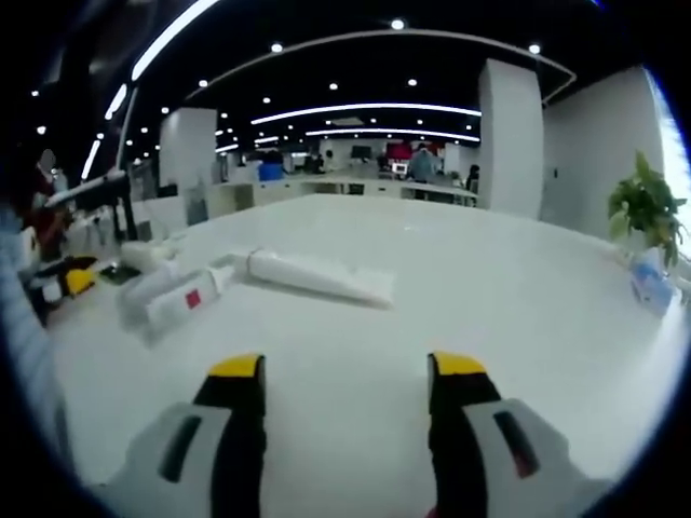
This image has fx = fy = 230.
> The spot at (423, 112) closer than the spot at (333, 383)?
(A) Yes
(B) No
B
> With the spot at (172, 136) as zero, what's the depth of the spot at (403, 148)?
(A) 1.67 m
(B) 0.79 m
A
> Does the camera see the spot at (299, 272) from a shorter distance than the spot at (507, 148)?
(A) No
(B) Yes
B
> What distance separates the spot at (358, 153) from the camera?
(A) 0.73 m
(B) 5.04 m
(C) 1.39 m
(D) 2.65 m
B
> Judging from the image, how far is the spot at (507, 148) from the spot at (423, 112)?
(A) 3.35 m
(B) 6.83 m
A
